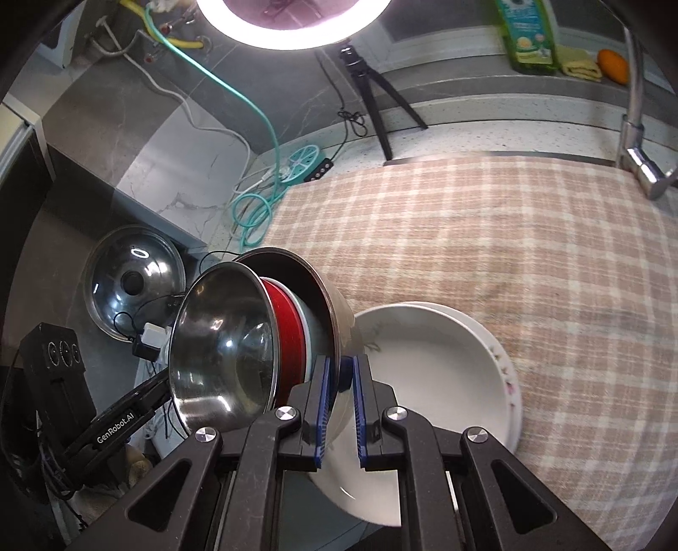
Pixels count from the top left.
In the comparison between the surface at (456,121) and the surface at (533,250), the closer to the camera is the surface at (533,250).
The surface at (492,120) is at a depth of 12.6 in.
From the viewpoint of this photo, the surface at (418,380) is 8.5 in away.
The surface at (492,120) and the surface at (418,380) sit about 17.1 in from each other.
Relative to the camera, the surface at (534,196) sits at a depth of 8.5 in.
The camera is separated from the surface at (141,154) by 15.0 in.
